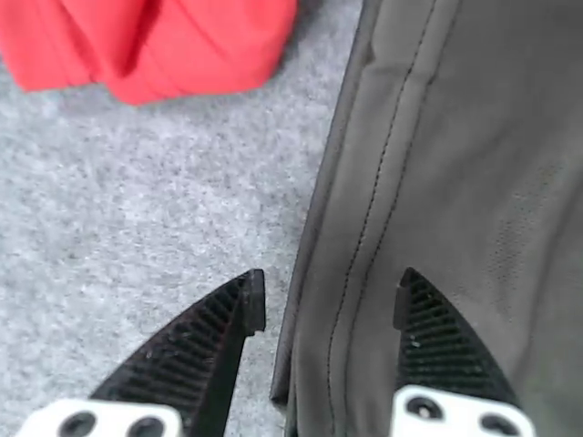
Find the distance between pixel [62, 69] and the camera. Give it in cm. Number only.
10.3

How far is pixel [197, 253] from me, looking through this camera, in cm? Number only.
13.8

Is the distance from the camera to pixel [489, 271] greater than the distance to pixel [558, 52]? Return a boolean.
true

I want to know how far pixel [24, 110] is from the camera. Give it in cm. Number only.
12.4

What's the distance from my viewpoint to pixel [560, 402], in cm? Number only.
14.2

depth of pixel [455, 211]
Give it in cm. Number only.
13.1

